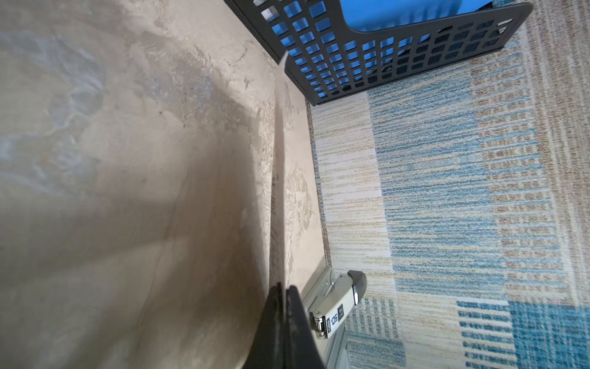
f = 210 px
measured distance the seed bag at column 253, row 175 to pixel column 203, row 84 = not in the image
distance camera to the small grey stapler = 24.2 cm
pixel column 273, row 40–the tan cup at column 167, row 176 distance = not visible
